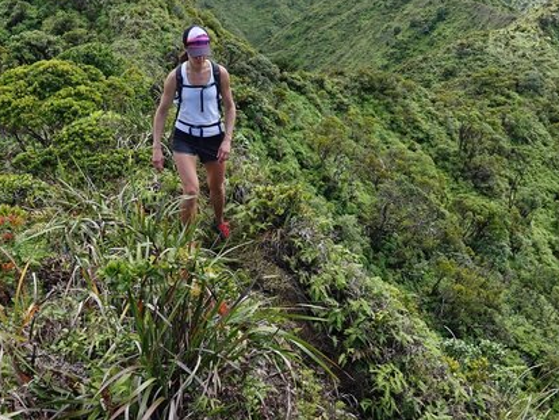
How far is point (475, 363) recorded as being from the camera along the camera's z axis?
5.80 metres

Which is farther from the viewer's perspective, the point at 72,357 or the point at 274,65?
the point at 274,65

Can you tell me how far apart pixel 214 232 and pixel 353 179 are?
9.83 meters

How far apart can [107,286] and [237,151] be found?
4.73 meters

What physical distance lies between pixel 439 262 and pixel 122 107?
8222 millimetres

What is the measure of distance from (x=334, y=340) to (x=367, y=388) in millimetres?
445

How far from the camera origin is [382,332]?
4.67 metres

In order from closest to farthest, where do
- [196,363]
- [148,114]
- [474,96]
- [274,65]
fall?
[196,363] → [148,114] → [274,65] → [474,96]

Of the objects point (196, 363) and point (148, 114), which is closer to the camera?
point (196, 363)

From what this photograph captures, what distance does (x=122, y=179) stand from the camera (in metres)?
5.98

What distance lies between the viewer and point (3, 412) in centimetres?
266

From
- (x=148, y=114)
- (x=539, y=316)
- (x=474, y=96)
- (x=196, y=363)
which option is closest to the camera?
(x=196, y=363)

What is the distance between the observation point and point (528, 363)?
12096 millimetres

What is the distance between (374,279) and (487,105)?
23675mm

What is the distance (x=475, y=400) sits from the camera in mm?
4991

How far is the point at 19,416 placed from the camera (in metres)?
2.67

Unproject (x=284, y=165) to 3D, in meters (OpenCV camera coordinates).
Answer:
(0.14, -1.07, 12.99)

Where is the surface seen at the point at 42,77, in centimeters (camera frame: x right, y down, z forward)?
(-370, -207, 850)

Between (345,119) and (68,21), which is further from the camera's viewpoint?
(345,119)

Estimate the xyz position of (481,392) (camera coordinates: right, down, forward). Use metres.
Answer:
(1.93, 1.73, 5.30)

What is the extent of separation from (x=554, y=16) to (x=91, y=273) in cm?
4181

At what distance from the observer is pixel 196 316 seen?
2931 millimetres

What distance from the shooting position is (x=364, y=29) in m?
58.5
